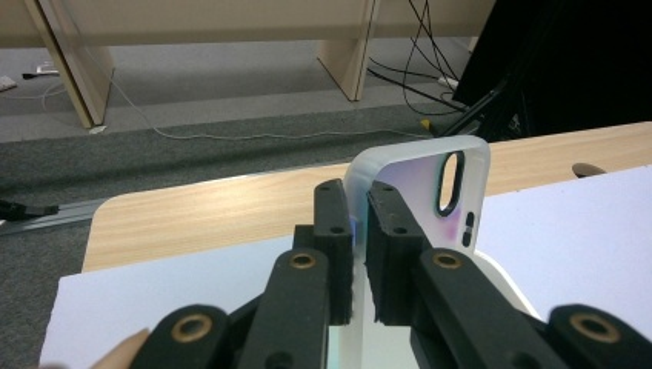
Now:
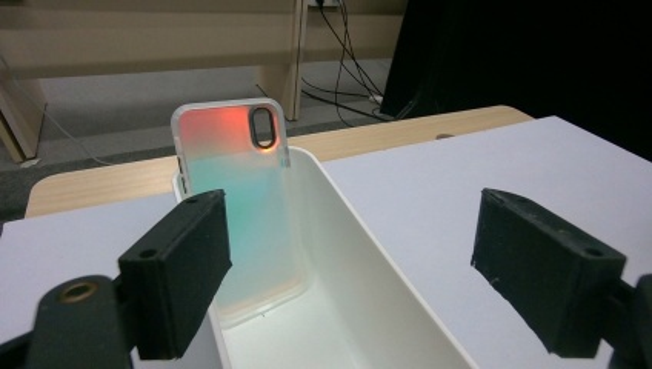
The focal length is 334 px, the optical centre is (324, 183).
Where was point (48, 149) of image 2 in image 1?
[113, 116]
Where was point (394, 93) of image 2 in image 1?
[474, 80]
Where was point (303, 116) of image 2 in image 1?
[366, 96]
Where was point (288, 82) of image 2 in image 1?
[354, 58]
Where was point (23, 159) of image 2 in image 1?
[92, 125]
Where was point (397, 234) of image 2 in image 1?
hidden
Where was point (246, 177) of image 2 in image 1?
hidden
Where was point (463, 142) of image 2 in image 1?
[617, 183]
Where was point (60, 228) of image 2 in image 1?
[124, 291]
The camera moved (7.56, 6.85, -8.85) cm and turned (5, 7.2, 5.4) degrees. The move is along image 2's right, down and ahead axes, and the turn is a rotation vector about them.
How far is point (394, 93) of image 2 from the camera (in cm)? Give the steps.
Match in image 1: (474, 80)
Lens distortion: small
Without the rotation = (474, 80) rotated by (-5, -7.2, -5.4) degrees = (415, 104)
Disparity in x = 415 - 394 = 21 px
Pixels from centre = 415 - 324 = 91 px
Depth = (focal length * move right - pixels from centre * move ahead) / disparity = (334 * 7.56 - 91 * (-8.85)) / 21 = (2525.04 - (-805.35)) / 21 = 3330.39 / 21 = 158.6 cm
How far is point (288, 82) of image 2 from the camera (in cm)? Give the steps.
Match in image 1: (354, 58)
Lens distortion: small
Without the rotation = (354, 58) rotated by (-5, -7.2, -5.4) degrees = (302, 90)
Disparity in x = 302 - 288 = 14 px
Pixels from centre = 302 - 324 = -22 px
Depth = (focal length * move right - pixels from centre * move ahead) / disparity = (334 * 7.56 - (-22) * (-8.85)) / 14 = (2525.04 - 194.7) / 14 = 2330.34 / 14 = 166.5 cm
